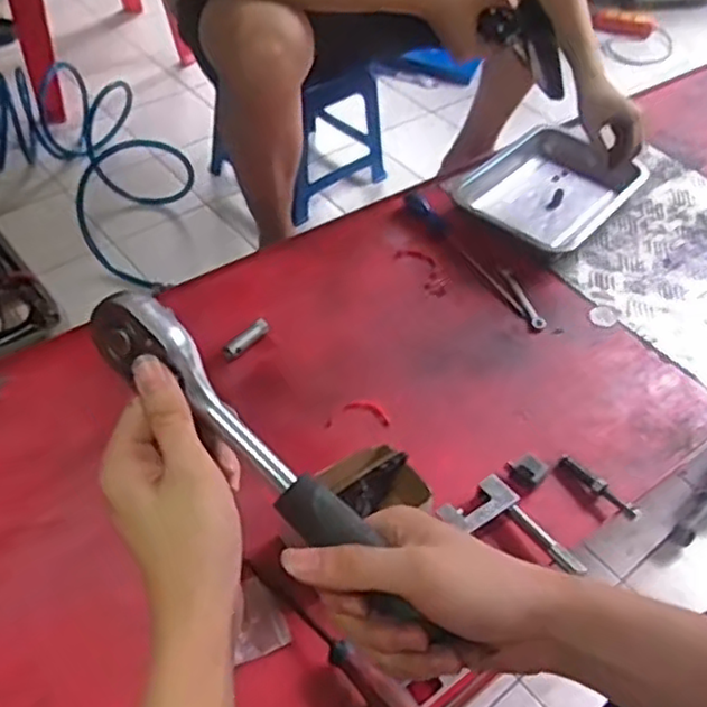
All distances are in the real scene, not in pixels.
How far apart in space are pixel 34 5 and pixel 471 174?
88.4cm

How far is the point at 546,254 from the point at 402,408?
1.149 feet

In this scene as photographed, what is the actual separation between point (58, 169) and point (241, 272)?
65.7cm

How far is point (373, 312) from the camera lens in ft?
3.457

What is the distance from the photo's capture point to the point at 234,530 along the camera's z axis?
363 mm

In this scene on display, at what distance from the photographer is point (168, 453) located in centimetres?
36.6

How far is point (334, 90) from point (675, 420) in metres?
1.004

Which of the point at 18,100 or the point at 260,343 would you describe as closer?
the point at 260,343

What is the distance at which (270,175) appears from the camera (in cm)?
109.6

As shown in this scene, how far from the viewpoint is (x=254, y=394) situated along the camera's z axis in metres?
0.966

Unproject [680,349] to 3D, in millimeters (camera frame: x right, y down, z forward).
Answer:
(434, -6, 1026)

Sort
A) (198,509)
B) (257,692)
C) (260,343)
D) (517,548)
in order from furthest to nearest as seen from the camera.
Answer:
(260,343)
(517,548)
(257,692)
(198,509)

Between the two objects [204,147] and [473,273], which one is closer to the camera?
[473,273]

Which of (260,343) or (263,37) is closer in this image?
(263,37)

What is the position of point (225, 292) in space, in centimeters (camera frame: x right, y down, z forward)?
(-17.0, -8.0, 103.0)

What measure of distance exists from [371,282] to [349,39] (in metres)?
1.246

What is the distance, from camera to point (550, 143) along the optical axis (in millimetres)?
1315

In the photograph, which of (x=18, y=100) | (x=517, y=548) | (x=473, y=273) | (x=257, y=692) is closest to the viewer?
(x=257, y=692)

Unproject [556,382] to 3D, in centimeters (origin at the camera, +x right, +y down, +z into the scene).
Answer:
(25.6, 3.7, 97.7)

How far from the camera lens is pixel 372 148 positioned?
4.965 feet

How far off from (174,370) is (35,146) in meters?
1.275

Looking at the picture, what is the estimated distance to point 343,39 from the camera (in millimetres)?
2084

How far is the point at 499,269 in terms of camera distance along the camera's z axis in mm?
1109
